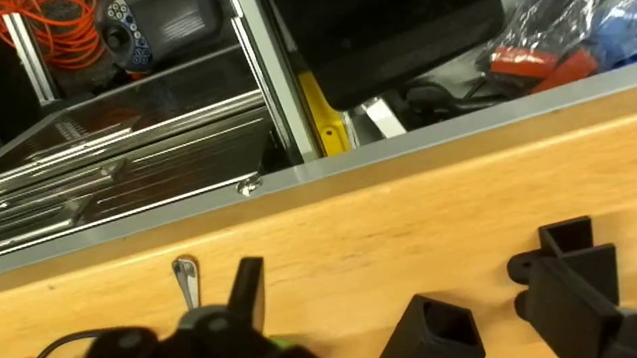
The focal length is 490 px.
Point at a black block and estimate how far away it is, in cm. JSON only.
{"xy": [433, 350], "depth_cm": 31.6}
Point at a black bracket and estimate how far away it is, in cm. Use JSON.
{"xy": [567, 246], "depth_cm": 31.6}
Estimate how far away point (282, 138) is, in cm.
40.9
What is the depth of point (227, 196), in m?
0.376
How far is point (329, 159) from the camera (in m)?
0.371
